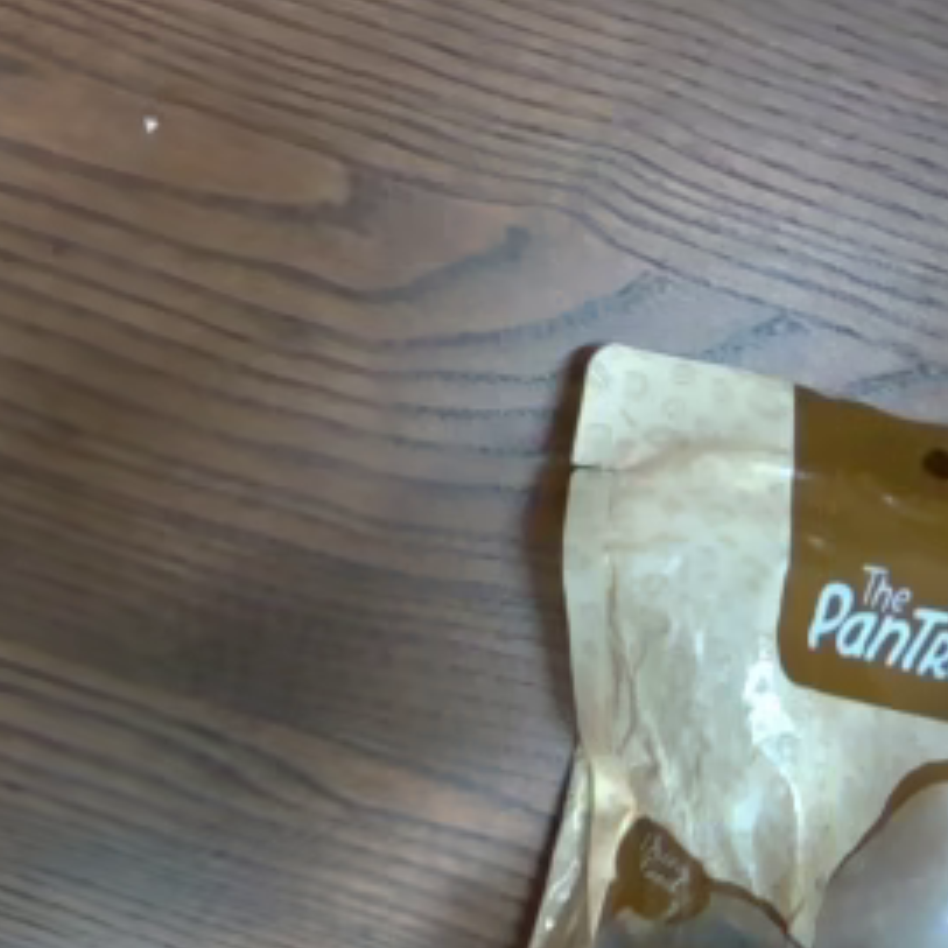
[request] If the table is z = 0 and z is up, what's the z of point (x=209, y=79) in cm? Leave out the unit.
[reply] 0.0
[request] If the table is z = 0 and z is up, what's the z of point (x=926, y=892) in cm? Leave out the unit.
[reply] 2.5
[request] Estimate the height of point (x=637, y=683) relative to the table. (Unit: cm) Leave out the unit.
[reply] 3.1
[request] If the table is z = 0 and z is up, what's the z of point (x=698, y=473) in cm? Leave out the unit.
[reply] 2.5
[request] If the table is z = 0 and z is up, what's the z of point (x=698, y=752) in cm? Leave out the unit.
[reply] 3.7
